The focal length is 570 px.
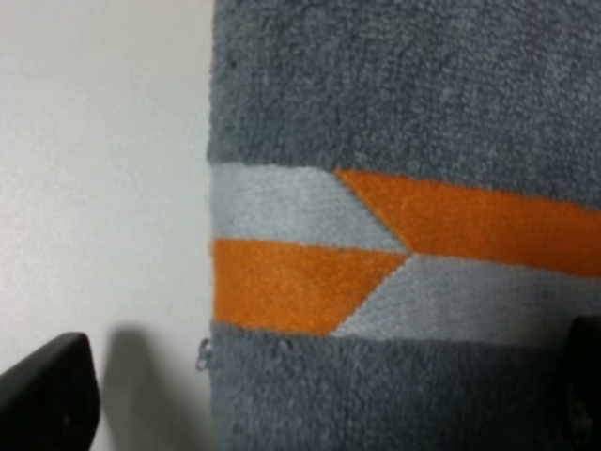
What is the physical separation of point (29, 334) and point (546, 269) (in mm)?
107

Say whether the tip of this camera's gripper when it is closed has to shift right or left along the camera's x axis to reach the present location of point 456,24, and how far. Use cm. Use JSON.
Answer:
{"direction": "right", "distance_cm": 2.9}

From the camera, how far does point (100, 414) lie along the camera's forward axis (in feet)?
0.379

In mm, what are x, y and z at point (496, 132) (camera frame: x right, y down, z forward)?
(40, -20, 121)

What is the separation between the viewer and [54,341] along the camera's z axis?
11.5 cm

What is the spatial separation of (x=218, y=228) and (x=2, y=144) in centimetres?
4.8

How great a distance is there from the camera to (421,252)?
0.119m

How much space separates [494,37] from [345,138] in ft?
0.127

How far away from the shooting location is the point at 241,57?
0.401ft

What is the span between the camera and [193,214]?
0.408ft

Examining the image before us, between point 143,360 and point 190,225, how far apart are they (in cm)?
3.0

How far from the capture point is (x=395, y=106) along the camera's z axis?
11.9cm

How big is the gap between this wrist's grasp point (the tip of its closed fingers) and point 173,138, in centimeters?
6.0

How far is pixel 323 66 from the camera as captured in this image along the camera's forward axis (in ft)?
0.393

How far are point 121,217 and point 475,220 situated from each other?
0.245 ft

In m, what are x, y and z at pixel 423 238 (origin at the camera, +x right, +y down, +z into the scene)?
(0.025, 0.002, 0.119)

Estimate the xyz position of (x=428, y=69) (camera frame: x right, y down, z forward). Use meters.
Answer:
(0.026, -0.033, 0.121)

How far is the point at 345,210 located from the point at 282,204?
13 millimetres

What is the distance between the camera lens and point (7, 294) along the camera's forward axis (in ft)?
0.378

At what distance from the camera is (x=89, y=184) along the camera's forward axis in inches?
4.78

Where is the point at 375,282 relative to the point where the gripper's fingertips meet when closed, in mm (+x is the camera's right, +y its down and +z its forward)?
(11, -19, -7)
